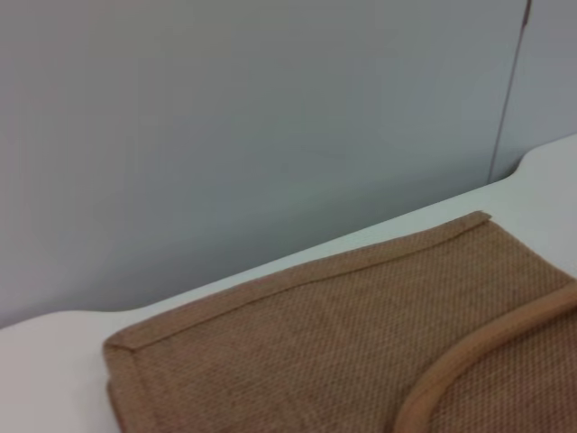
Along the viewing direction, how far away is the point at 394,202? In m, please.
0.453

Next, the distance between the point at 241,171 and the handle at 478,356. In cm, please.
18.8

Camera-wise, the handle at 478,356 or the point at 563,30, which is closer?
handle at 478,356

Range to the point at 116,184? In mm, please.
343

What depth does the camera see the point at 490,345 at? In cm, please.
30.6

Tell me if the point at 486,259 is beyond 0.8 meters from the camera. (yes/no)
No

